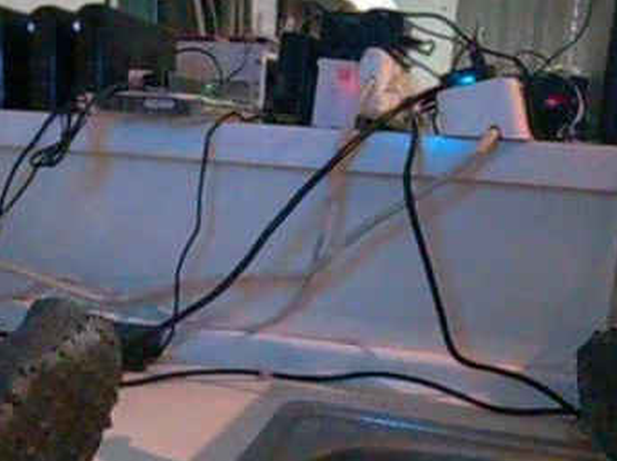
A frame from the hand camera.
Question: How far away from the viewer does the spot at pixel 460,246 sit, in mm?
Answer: ~624 millimetres

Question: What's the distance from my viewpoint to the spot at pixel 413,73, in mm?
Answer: ~681 millimetres

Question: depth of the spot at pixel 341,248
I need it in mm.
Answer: ~640 millimetres

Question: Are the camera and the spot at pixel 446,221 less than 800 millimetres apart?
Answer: Yes

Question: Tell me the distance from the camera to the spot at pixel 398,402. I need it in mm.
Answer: ~633 millimetres

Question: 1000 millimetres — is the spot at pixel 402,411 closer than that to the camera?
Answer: Yes

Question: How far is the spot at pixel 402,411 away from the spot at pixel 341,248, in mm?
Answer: ~151 millimetres

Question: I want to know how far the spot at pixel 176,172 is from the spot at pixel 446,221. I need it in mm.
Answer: ~250 millimetres

